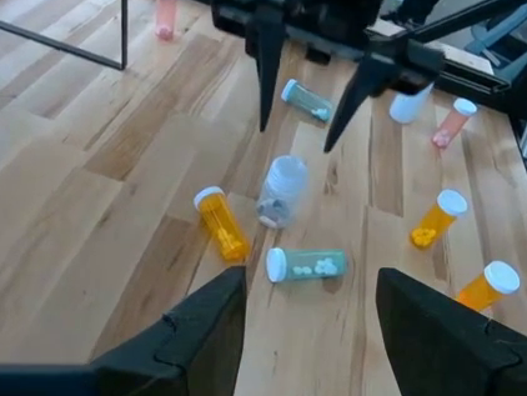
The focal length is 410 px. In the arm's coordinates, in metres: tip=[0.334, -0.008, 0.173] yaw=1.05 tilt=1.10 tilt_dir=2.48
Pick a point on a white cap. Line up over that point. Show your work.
White cap: pixel (502, 280)
Spot straight below the gripper: below the picture
Gap right in the picture ≈ 0.202 m
Gap up in the picture ≈ 0.115 m
Picture right, in the arm's axes = (cos(yaw), sin(yaw)) = (cos(1.05), sin(1.05)) = (0.498, 0.867)
Picture up, in the arm's axes = (-sin(yaw), cos(yaw)) = (-0.867, 0.498)
Move = gap right * picture right + gap up * picture up = 0.202 * (0.498, 0.867) + 0.115 * (-0.867, 0.498) = (0.001, 0.232) m
Target = tip + move = (0.334, -0.008) + (0.001, 0.232) = (0.335, 0.224) m
Length of the move = sqrt(0.001^2 + 0.232^2) = 0.232 m
Lined up already (within 0.02 m)? 0.232 >= 0.02, so no
